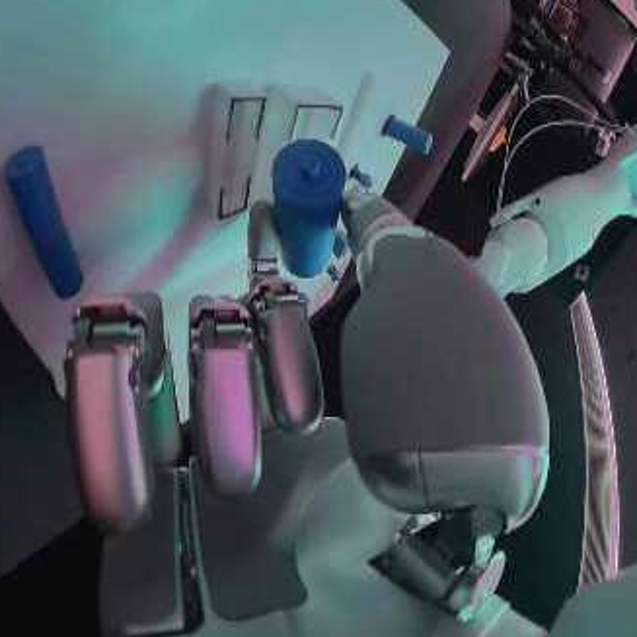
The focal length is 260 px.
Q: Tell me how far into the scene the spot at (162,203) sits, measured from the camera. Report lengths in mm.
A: 108 millimetres
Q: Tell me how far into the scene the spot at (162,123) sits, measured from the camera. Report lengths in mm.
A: 83 millimetres
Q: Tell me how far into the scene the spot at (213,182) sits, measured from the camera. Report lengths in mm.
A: 119 millimetres
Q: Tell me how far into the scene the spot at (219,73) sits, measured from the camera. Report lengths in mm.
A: 86 millimetres
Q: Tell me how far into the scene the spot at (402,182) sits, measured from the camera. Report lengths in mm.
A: 390 millimetres
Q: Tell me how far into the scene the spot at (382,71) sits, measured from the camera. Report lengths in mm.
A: 160 millimetres
